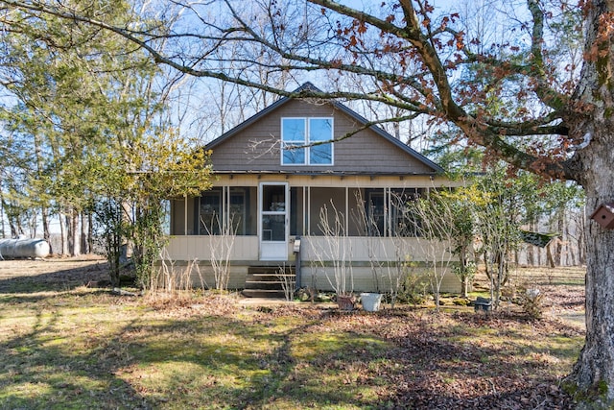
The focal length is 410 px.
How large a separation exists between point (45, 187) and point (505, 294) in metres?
11.4

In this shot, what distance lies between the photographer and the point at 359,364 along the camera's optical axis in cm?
551

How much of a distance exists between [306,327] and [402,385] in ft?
9.73

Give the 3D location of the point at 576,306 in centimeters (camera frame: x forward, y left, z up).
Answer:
(954, -626, -236)

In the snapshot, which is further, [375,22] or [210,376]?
[210,376]

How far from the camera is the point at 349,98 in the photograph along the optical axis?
4844mm

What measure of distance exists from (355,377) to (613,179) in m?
3.47

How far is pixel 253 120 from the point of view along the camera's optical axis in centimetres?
1366

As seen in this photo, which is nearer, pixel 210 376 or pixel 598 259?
pixel 598 259

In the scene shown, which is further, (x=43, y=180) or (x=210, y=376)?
(x=43, y=180)

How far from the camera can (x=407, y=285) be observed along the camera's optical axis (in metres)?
9.38

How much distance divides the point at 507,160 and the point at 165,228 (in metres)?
9.63

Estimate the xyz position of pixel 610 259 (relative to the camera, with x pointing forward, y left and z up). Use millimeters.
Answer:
(3693, -2733, -492)

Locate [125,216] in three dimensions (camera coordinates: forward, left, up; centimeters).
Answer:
(1092, 484, -31)

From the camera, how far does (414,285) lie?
961 cm

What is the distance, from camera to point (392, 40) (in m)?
4.45

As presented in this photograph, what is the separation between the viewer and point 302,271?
11633 mm

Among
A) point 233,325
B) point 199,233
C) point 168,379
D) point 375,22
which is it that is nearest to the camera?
point 375,22

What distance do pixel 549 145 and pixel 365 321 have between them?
4577 millimetres

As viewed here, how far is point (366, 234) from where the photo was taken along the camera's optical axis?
12.5m

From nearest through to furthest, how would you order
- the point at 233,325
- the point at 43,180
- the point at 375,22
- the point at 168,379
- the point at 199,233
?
the point at 375,22 → the point at 168,379 → the point at 233,325 → the point at 43,180 → the point at 199,233

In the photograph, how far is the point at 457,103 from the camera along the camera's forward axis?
173 inches

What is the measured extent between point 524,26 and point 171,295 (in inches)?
342
